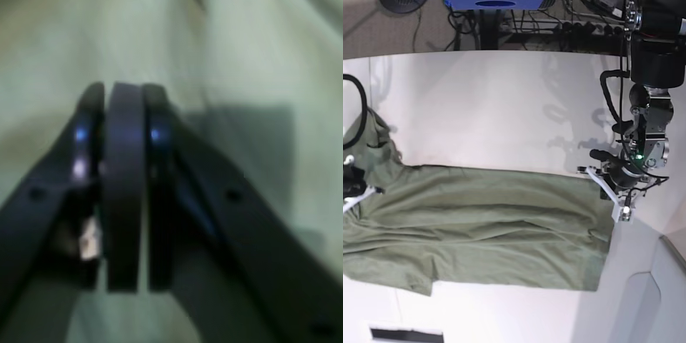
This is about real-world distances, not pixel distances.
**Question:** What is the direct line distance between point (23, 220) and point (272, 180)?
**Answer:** Around 10.0 cm, point to point.

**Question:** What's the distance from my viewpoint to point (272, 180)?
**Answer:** I'd estimate 15.7 cm.

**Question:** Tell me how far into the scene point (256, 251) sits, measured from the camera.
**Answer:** Roughly 7.1 cm.

